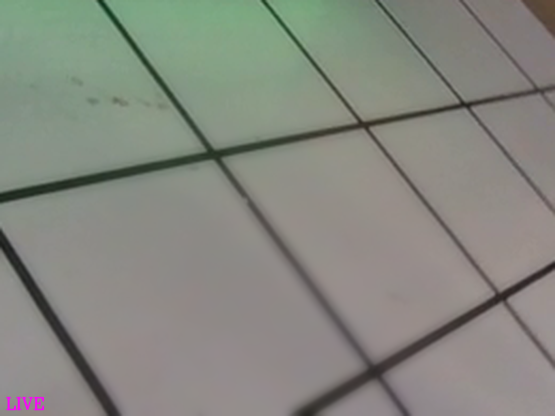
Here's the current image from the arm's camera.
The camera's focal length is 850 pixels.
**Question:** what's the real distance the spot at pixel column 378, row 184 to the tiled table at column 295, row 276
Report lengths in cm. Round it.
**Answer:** The estimated distance from the tiled table at column 295, row 276 to the spot at pixel column 378, row 184 is 9 centimeters.

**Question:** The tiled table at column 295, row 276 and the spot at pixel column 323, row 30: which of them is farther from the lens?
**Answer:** Between the tiled table at column 295, row 276 and the spot at pixel column 323, row 30, the more distant from the lens is the spot at pixel column 323, row 30.

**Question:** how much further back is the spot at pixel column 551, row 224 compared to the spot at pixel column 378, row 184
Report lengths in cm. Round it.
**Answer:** From the viewpoint, the spot at pixel column 551, row 224 is farther than the spot at pixel column 378, row 184 by approximately 7 centimeters.

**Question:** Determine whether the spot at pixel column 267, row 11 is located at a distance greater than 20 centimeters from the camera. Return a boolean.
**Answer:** true

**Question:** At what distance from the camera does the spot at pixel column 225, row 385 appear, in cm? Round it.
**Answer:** The spot at pixel column 225, row 385 is at a depth of 25 centimeters.

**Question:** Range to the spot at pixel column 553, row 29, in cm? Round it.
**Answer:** The distance from the camera to the spot at pixel column 553, row 29 is 69 centimeters.

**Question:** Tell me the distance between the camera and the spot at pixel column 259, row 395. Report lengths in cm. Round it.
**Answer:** The depth of the spot at pixel column 259, row 395 is 25 centimeters.

